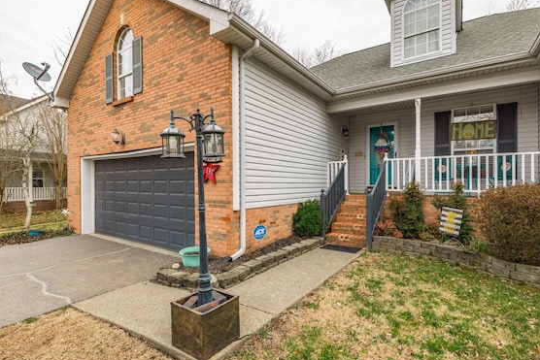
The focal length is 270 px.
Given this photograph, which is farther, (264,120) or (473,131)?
(473,131)

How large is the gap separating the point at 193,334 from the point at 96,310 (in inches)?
70.9

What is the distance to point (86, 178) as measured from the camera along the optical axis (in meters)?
8.60

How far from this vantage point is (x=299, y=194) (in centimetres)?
700

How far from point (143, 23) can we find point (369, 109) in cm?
652

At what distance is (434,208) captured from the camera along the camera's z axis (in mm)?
5990

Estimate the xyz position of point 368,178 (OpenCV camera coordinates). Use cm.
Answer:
(331, -6, 904)

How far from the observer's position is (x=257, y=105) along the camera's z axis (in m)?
5.56

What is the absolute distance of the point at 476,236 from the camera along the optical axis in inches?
210

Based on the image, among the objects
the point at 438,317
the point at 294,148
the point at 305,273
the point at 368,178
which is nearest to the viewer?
the point at 438,317

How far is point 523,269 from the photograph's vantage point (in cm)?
410

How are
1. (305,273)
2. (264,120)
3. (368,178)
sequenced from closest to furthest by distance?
1. (305,273)
2. (264,120)
3. (368,178)

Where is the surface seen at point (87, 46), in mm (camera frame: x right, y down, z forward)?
(-5200, -3834, 8107)

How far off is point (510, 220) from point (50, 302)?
678 cm

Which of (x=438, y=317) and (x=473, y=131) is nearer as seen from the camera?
(x=438, y=317)

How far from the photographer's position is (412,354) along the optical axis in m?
2.48

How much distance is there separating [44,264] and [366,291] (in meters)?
6.00

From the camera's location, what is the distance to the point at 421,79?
21.4ft

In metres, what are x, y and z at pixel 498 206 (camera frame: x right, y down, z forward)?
(3.72, 0.43, 4.32)

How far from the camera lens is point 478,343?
262 cm

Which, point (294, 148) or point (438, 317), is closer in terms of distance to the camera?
point (438, 317)

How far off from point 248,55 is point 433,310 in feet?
16.2

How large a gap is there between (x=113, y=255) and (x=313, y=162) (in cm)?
534
